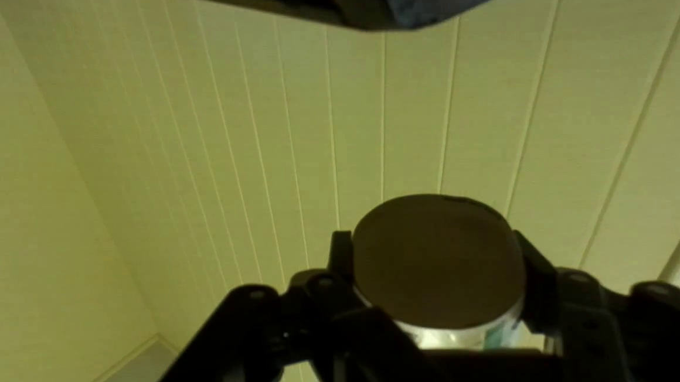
### How much distance separates the camera from the spot at pixel (39, 129) (cm)?
128.0 cm

### Estimate the real-world distance between the spot at pixel (39, 129) and the spot at pixel (487, 100). Answer in cm.
133.7 cm

### How far does the spot at pixel (74, 188) lie from the point of view of this shot (cm)?
141.4 cm

### Which is further off, the spot at pixel (383, 149) or the spot at pixel (274, 215)?
the spot at pixel (274, 215)

### What's the depth of the spot at pixel (487, 100) in this frame (cm)?
42.2 cm

